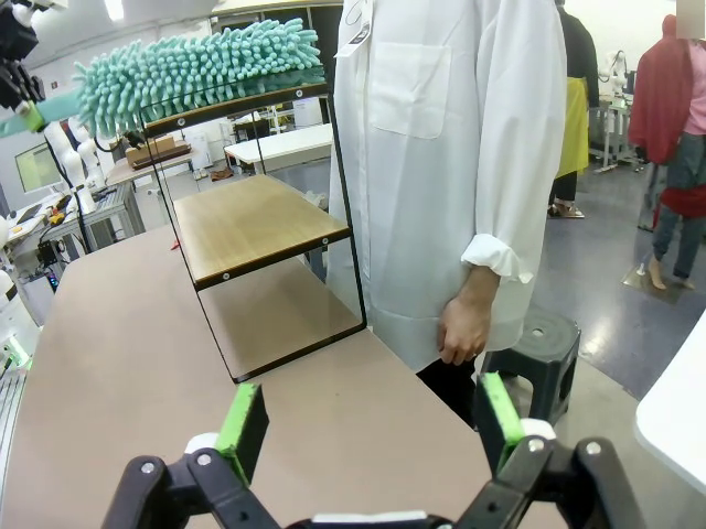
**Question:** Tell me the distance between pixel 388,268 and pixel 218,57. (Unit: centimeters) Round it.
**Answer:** 39 centimeters.

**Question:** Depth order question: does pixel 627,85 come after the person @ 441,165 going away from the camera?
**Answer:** Yes.

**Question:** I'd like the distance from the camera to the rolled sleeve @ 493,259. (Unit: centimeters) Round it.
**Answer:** 52 centimeters.

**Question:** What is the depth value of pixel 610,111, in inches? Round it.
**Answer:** 127 inches.

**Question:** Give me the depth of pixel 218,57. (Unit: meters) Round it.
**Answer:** 0.38 meters.

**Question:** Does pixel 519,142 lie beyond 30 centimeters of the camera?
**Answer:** Yes.

